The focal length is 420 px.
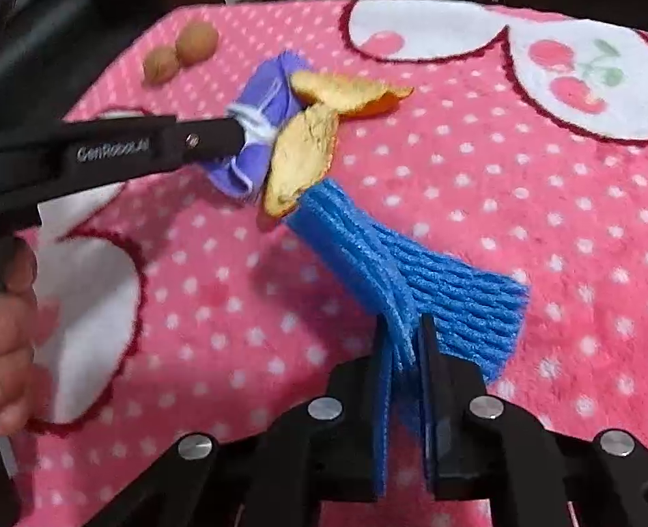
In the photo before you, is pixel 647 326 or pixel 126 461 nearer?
pixel 647 326

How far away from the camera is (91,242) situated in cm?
22.7

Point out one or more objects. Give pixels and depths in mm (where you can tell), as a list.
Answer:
- mask (266, 87): 208 mm
- blue foam net (410, 265)

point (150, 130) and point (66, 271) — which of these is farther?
point (66, 271)

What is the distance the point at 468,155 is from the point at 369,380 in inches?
5.33

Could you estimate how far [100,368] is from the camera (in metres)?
0.18

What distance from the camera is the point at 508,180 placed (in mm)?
172

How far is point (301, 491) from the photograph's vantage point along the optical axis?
2.47 inches

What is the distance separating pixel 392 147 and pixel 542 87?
9.6 centimetres

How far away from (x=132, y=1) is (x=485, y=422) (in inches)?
50.37

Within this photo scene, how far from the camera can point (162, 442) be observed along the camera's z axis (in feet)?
0.49

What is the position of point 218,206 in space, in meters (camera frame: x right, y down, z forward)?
(-0.055, -0.028, 0.211)

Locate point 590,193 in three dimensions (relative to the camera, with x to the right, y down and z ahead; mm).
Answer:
(116, -29, 155)

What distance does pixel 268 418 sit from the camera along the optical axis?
0.14 meters

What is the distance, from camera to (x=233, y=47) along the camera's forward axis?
312mm

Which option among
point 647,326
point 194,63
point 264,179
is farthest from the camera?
point 194,63

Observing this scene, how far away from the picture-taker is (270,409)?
0.15m

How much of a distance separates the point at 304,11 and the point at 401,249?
254mm
